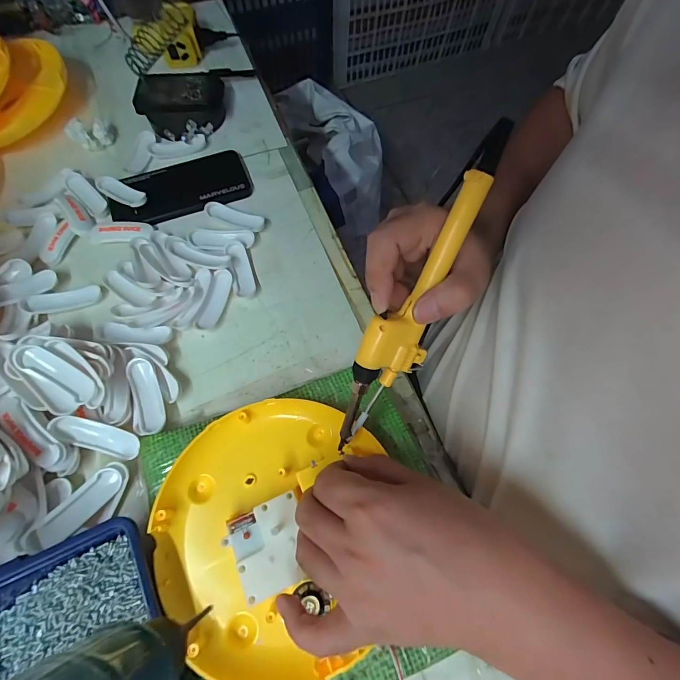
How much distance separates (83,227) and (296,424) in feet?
1.09

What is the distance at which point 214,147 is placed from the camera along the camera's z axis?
0.46m

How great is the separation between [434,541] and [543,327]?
5.57 inches

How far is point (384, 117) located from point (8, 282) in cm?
148.7

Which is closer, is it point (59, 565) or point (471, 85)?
point (59, 565)

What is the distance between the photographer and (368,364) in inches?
9.73

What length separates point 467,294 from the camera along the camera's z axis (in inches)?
9.06

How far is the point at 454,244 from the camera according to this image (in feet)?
0.77

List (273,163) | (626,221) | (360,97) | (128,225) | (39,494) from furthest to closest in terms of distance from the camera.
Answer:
(360,97) > (273,163) > (128,225) > (39,494) > (626,221)

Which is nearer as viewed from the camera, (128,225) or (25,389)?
(25,389)

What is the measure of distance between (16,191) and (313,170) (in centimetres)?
48.2

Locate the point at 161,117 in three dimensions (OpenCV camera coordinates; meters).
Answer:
(-0.226, -0.281, 0.456)

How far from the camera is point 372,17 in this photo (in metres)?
1.30

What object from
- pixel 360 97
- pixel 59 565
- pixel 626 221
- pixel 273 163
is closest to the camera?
pixel 626 221

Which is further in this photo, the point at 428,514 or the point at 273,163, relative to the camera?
the point at 273,163

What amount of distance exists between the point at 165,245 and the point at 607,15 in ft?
7.89

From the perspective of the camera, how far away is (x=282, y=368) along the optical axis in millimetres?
355

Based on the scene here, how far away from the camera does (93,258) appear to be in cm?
39.7

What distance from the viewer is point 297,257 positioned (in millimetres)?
408

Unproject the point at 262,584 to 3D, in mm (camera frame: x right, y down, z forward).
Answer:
(-52, 165, 243)

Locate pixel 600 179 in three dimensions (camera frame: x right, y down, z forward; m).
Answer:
(0.140, -0.086, 0.194)

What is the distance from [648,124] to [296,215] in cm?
32.7

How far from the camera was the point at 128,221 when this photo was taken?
40.5cm
